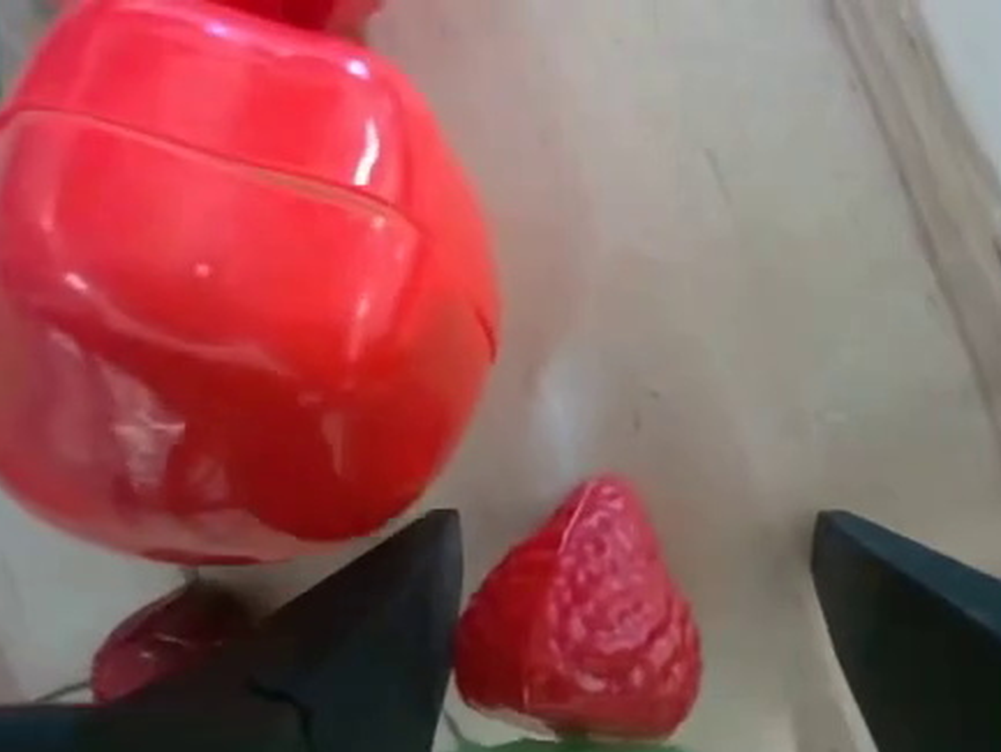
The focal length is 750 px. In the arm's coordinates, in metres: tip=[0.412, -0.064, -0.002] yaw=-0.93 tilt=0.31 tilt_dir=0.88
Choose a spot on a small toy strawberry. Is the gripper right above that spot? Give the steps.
Small toy strawberry: at (576, 614)
Spot straight below the gripper: (661, 541)
Error right in the picture ≈ -0.011 m
Error up in the picture ≈ -0.006 m
Picture right, in the arm's axes = (cos(yaw), sin(yaw)) = (cos(-0.93), sin(-0.93)) = (0.598, -0.802)
Picture up, in the arm's axes = (-sin(yaw), cos(yaw)) = (0.802, 0.598)
Move = error right · picture right + error up · picture up = -0.011 · (0.598, -0.802) + (-0.006) · (0.802, 0.598) = (-0.011, 0.005) m
Target = tip + move = (0.412, -0.064) + (-0.011, 0.005) = (0.401, -0.059) m
Length of the move = √((-0.011)² + 0.005²) = 0.012 m
Lined up (within 0.02 m)? 0.012 < 0.02, so yes
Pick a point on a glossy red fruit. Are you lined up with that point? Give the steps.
Glossy red fruit: at (199, 325)
Spot straight below the gripper: (661, 541)
Error right in the picture ≈ -0.035 m
Error up in the picture ≈ 0.028 m
Picture right, in the arm's axes = (cos(yaw), sin(yaw)) = (cos(-0.93), sin(-0.93)) = (0.598, -0.802)
Picture up, in the arm's axes = (-sin(yaw), cos(yaw)) = (0.802, 0.598)
Move = error right · picture right + error up · picture up = -0.035 · (0.598, -0.802) + 0.028 · (0.802, 0.598) = (0.002, 0.045) m
Target = tip + move = (0.412, -0.064) + (0.002, 0.045) = (0.414, -0.019) m
Length of the move = √(0.002² + 0.045²) = 0.045 m
Lined up (within 0.02 m)? 0.045 ≥ 0.02, so no
